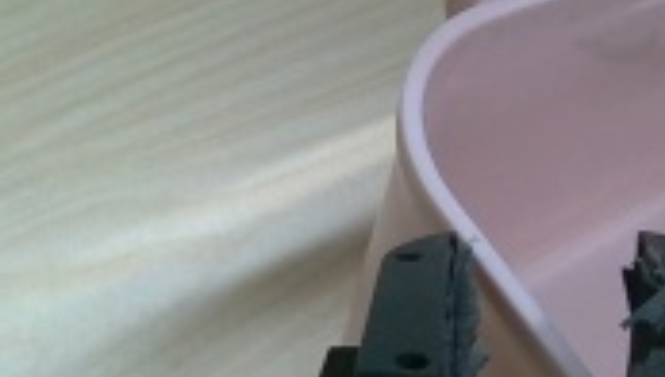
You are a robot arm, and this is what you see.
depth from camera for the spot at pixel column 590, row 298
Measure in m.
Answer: About 0.244 meters from the camera.
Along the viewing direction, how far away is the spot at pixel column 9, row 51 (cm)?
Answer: 27.0 centimeters or so.
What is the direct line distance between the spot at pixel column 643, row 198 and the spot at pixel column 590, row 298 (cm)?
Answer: It's about 4.2 centimeters.
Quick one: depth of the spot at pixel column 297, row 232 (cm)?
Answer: Maybe 24.8 centimeters.
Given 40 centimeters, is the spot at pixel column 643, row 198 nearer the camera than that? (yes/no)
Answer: Yes
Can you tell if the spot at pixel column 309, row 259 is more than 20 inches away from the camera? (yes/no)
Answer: No
